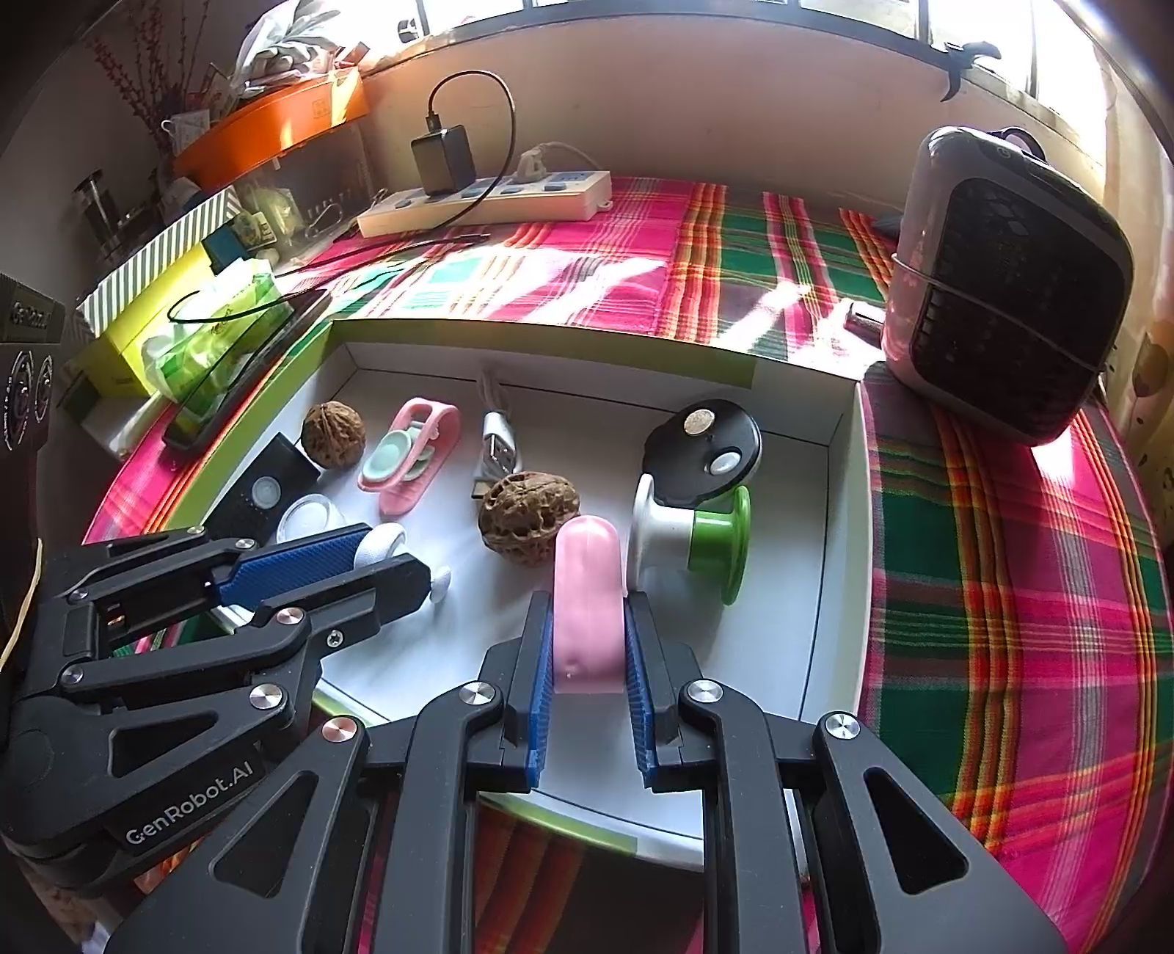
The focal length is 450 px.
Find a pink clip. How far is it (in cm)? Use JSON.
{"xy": [588, 568], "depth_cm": 11.5}
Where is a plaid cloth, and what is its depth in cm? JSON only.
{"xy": [960, 637], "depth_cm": 10.8}
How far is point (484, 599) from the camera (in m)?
0.139
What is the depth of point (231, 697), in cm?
6.1
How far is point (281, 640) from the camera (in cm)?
7.8
